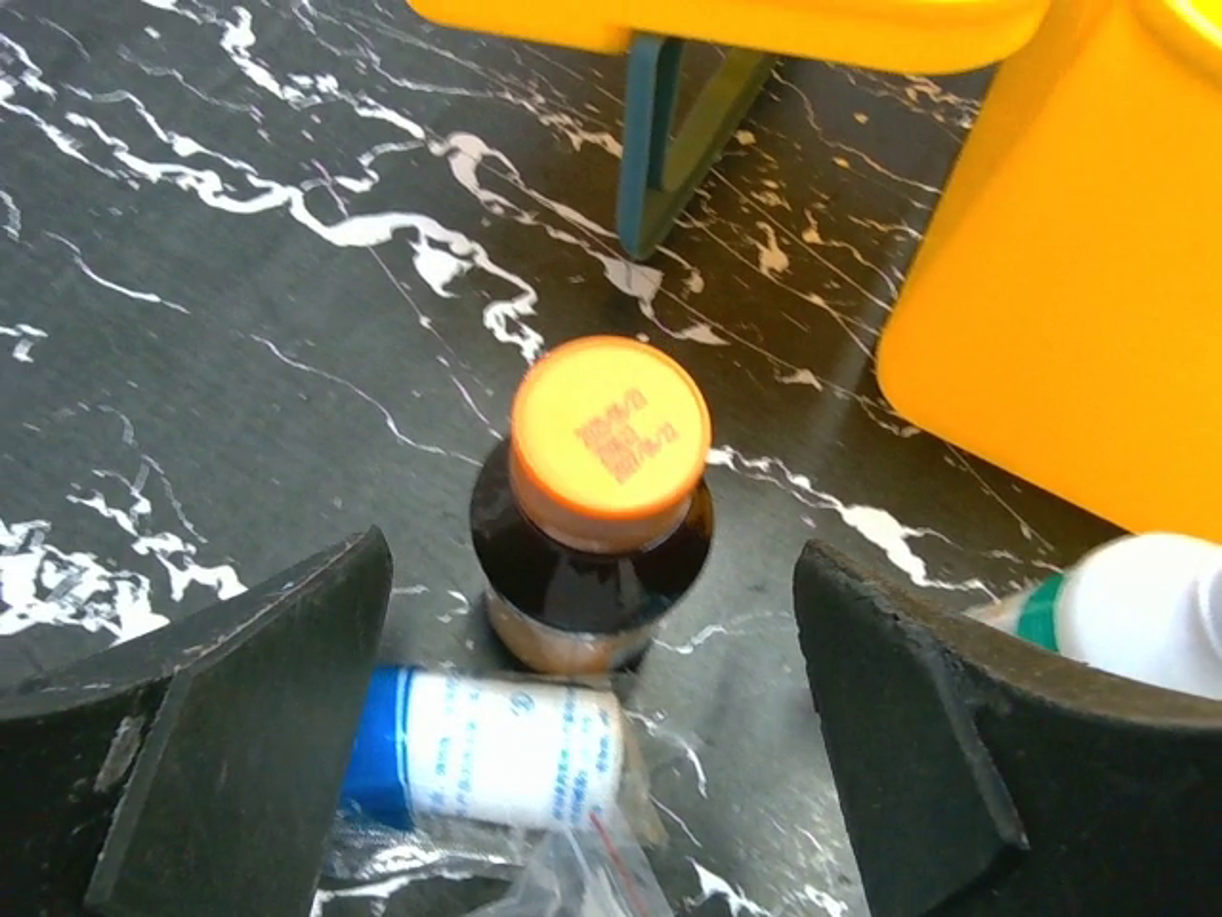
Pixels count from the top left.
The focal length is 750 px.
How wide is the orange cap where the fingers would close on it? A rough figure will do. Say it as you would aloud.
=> One inch
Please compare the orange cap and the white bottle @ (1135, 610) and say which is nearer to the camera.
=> The orange cap
